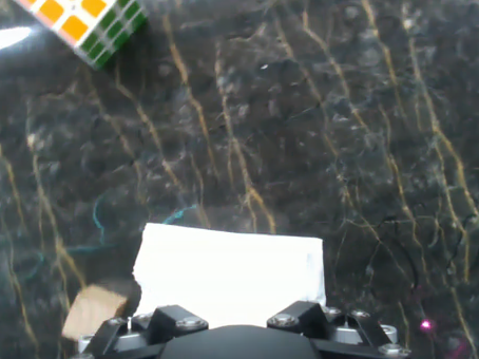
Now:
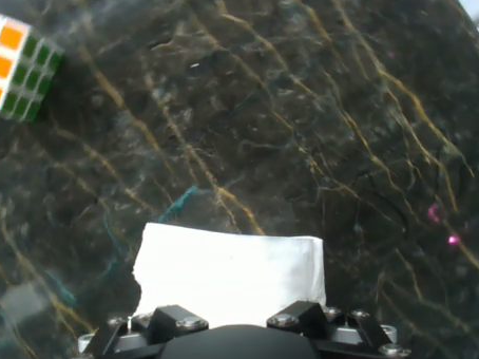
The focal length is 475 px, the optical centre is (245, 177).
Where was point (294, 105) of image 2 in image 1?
[345, 133]
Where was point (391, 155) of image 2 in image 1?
[422, 210]
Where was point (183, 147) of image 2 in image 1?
[229, 139]
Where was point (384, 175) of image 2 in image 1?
[409, 227]
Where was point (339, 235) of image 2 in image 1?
[349, 272]
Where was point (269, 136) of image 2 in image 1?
[312, 154]
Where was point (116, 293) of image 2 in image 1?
[120, 256]
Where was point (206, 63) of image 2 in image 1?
[275, 69]
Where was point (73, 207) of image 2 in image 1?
[107, 161]
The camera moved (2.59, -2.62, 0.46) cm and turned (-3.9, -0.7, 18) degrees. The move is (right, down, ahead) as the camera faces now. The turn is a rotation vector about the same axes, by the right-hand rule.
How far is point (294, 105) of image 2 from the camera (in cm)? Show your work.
Match in image 1: (345, 133)
Lens distortion: small
Corrected for the turn = (345, 133) rotated by (3.9, 0.7, -18) degrees = (328, 70)
Parallax in y = 70 − 105 = -35 px
Pixels from centre = 70 − 177 = -107 px
Depth = (focal length × move down − pixels from centre × move ahead) ÷ parallax = (475 × (-2.62) − (-107) × 0.46) ÷ (-35) = (-1244.5 − (-49.22)) ÷ (-35) = -1195.28 ÷ (-35) = 34.2 cm
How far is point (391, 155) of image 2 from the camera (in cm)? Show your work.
Match in image 1: (422, 210)
Lens distortion: small
Corrected for the turn = (422, 210) rotated by (3.9, 0.7, -18) degrees = (425, 121)
Parallax in x = 425 − 391 = 34 px
Pixels from centre = 425 − 245 = 180 px
Depth = (focal length × move right − pixels from centre × move ahead) ÷ parallax = (475 × 2.59 − 180 × 0.46) ÷ 34 = (1230.25 − 82.8) ÷ 34 = 1147.45 ÷ 34 = 33.7 cm
